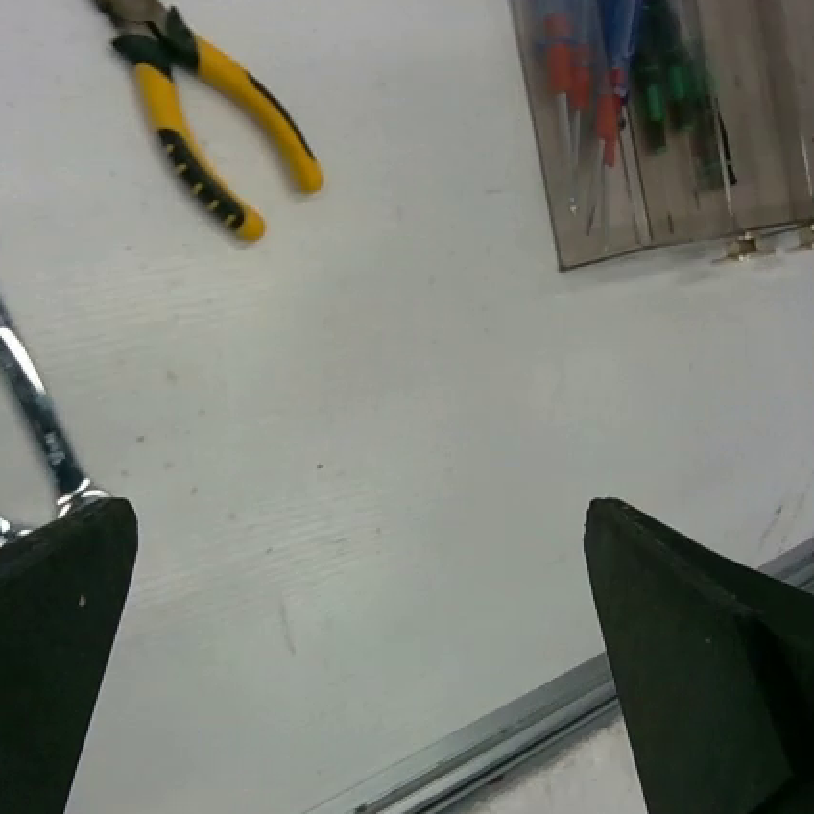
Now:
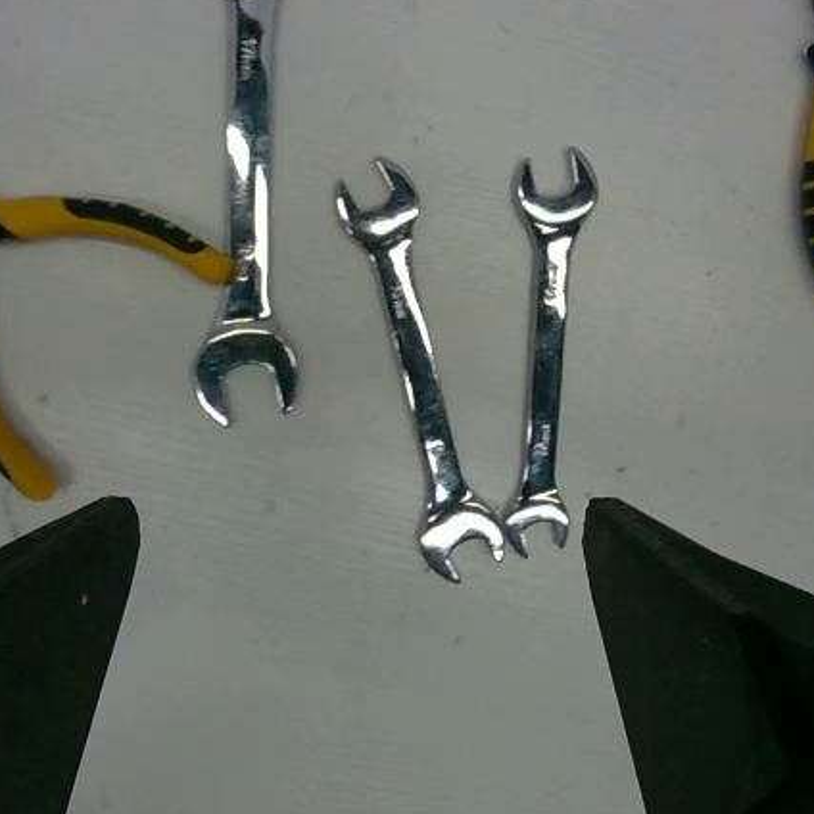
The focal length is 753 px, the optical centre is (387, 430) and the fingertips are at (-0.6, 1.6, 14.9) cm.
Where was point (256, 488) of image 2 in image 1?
out of view
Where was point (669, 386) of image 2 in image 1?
[146, 353]
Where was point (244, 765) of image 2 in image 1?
out of view
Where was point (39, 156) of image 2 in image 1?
out of view
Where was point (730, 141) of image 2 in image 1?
[86, 134]
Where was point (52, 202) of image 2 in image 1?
out of view
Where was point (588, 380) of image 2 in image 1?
[71, 377]
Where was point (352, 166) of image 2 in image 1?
out of view
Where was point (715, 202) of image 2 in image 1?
[102, 189]
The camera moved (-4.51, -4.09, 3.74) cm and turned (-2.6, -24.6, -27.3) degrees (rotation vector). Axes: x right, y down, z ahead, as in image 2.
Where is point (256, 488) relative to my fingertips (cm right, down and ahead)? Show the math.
In image 1: out of view, so can't triangulate
Depth ≈ 28.1 cm
Right of the camera = (x - centre x) × depth / focal length = (256 - 387) × 28.1 / 753 = -4.9 cm
Down from the camera = (y - centre y) × depth / focal length = (488 - 430) × 28.1 / 753 = 2.2 cm
From the fingertips = (right, down, depth) - fingertips = (-4.9, 2.2, 28.1) - (-0.6, 1.6, 14.9) = (-4.3, 0.6, 13.2) cm
Would closing now pinch that exact spot? no
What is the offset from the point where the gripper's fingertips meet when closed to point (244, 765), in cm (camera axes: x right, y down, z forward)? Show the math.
In image 1: out of view, so can't triangulate
Depth ≈ 30.0 cm
Right of the camera = (x - centre x) × depth / focal length = (244 - 387) × 30.0 / 753 = -5.7 cm
Down from the camera = (y - centre y) × depth / focal length = (765 - 430) × 30.0 / 753 = 13.3 cm
From the fingertips = (right, down, depth) - fingertips = (-5.7, 13.3, 30.0) - (-0.6, 1.6, 14.9) = (-5.1, 11.7, 15.1) cm
Would closing now pinch that exact spot? no
